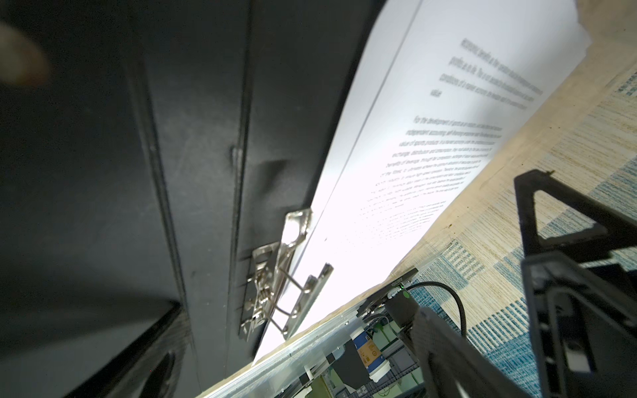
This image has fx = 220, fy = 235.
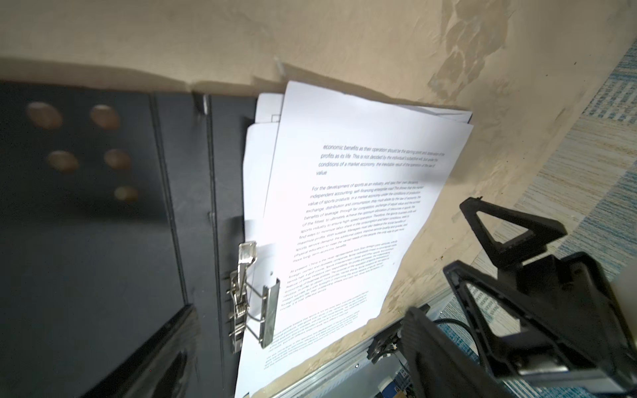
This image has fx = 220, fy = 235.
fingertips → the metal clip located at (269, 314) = 3 inches
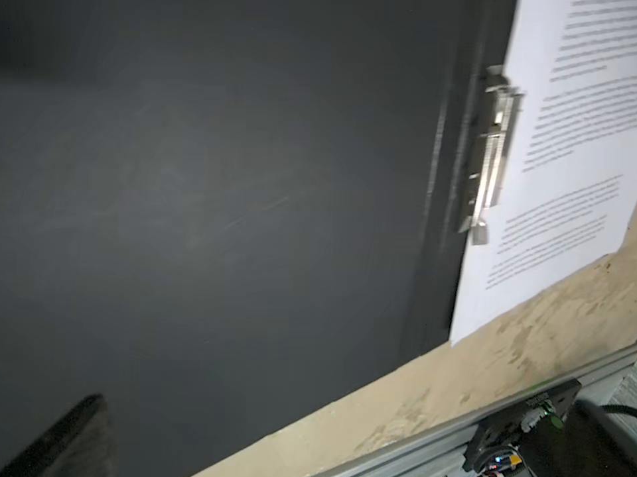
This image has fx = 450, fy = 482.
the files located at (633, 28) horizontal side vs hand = right
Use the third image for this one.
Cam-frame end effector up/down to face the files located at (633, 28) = up
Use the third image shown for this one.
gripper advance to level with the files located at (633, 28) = 9 inches
